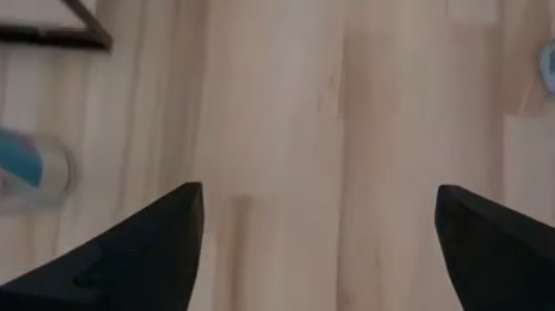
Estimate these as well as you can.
Q1. What is the distance between the camera and point <310, 246>?
A1. 0.353 metres

Q2. please estimate depth for point <273, 13>
A2. 0.362 metres

Q3. How far away does point <249, 95> sit from the point where this was shot?
A3. 0.356 metres

Q4. What's the depth of point <333, 133> in this frame?
A4. 0.361 metres

Q5. Could you check if point <70, 178> is closer to the camera than 0.58 metres?
A5. yes

